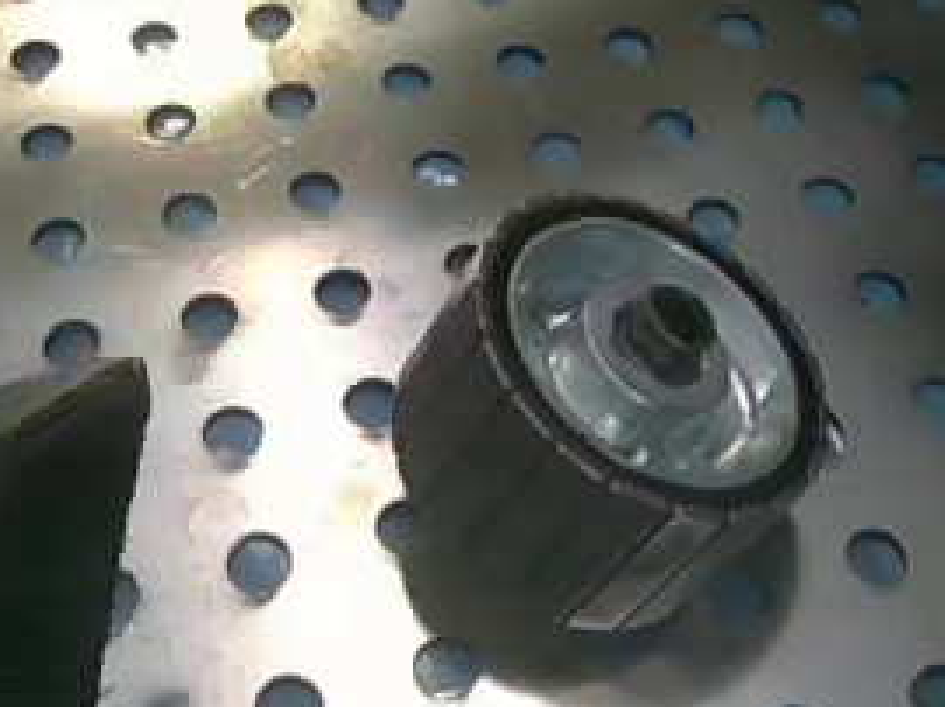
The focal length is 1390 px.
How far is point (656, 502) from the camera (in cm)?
11.3
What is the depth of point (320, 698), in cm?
12.7
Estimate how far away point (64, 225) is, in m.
0.16
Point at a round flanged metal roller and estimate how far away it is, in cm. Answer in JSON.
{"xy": [614, 411], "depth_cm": 11.7}
